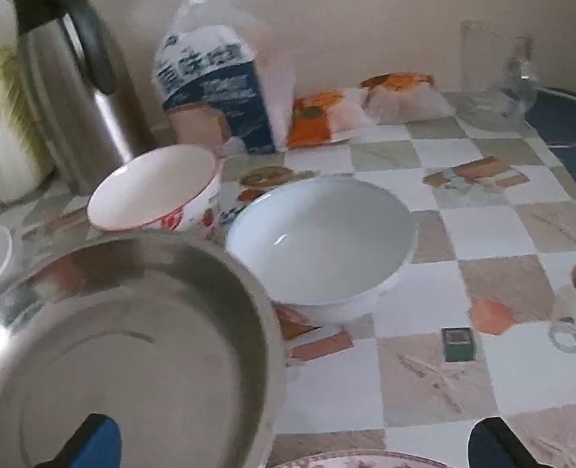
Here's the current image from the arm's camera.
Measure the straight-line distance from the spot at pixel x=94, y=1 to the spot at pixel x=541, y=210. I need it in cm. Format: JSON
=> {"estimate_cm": 57.9}
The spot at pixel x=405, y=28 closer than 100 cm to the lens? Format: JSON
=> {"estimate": true}
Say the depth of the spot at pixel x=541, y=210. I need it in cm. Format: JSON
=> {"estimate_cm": 31.1}
